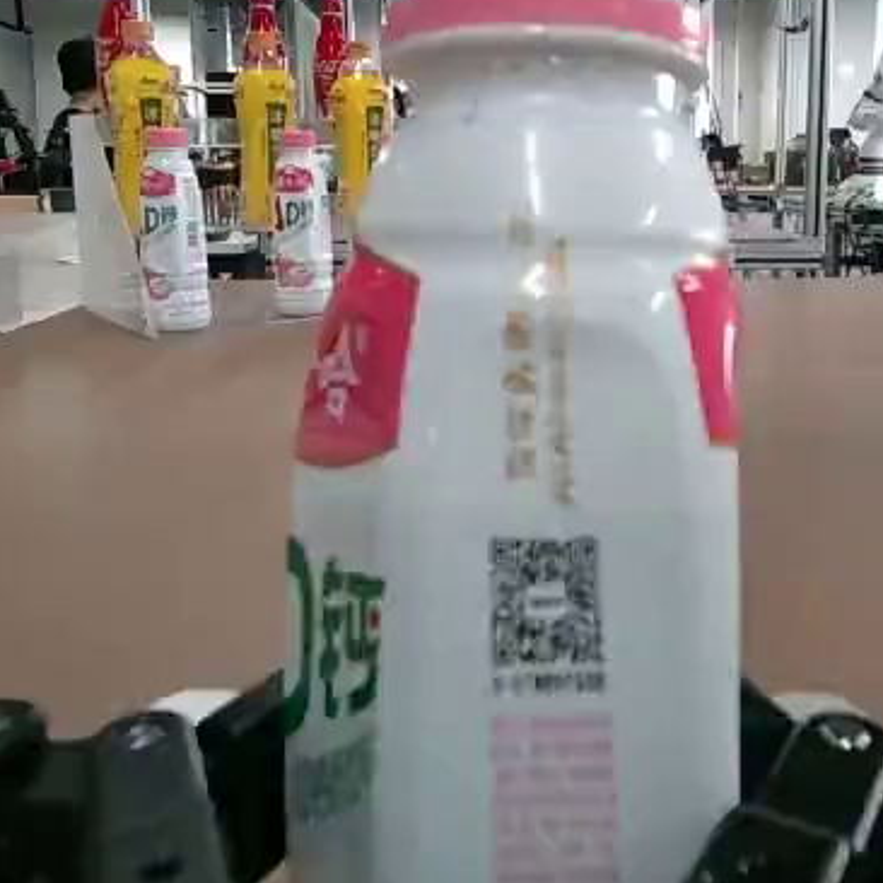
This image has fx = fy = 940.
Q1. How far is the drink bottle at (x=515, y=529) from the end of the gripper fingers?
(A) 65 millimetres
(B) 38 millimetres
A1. (A)

